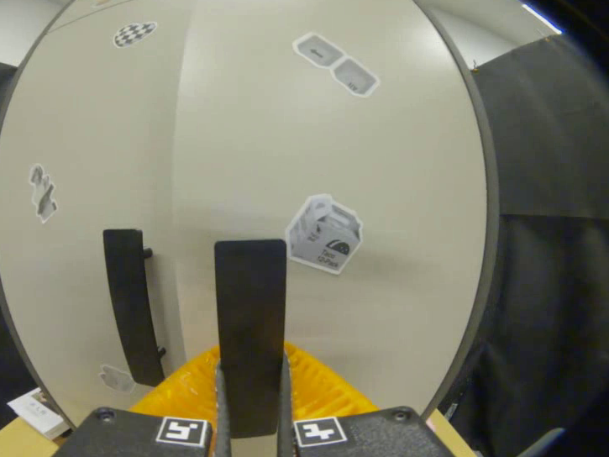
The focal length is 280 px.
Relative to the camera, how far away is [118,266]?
0.144 m

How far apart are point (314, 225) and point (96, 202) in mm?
174

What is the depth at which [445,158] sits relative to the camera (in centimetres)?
17.4

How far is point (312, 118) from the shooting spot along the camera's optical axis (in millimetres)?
149

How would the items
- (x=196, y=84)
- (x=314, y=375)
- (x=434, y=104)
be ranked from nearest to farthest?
(x=314, y=375)
(x=196, y=84)
(x=434, y=104)

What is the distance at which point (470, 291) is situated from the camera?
0.204 meters

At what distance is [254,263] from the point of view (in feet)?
0.347

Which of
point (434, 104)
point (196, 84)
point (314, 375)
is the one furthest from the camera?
point (434, 104)

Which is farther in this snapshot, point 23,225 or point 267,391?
point 23,225

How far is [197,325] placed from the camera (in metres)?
0.152

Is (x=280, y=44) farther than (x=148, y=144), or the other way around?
(x=148, y=144)

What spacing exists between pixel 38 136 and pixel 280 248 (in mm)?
272

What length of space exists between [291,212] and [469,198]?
145mm

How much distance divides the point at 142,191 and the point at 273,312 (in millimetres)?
148

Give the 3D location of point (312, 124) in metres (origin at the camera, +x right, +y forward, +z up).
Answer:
(0.007, 0.150, 0.070)

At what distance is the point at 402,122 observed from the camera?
16.2cm

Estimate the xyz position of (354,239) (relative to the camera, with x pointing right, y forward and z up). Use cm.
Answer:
(3.2, 16.7, -0.7)

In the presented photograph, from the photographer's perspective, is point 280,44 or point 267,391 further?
point 280,44

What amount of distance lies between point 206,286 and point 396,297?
132 mm

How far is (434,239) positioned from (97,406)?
41.7 centimetres

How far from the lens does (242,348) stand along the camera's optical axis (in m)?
0.104

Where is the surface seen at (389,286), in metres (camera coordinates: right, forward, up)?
(0.061, 0.180, -0.044)

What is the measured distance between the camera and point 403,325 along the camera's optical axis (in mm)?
191
